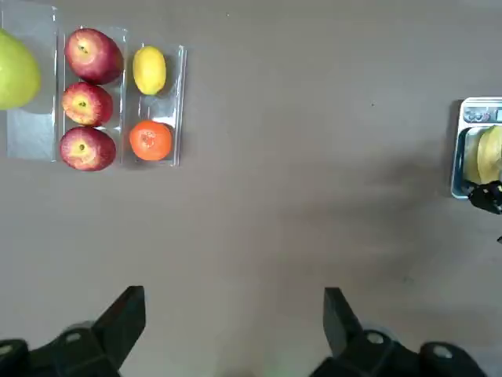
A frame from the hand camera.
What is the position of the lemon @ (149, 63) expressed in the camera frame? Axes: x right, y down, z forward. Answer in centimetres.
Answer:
-17.9, -22.5, 52.5
